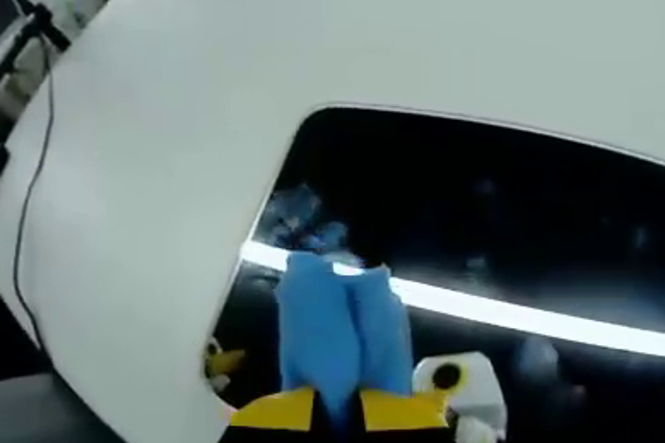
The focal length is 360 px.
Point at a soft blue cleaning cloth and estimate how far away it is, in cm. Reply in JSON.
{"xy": [342, 322], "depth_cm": 11.1}
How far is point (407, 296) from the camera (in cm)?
13.6
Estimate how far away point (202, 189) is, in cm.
20.3
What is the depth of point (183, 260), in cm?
18.6
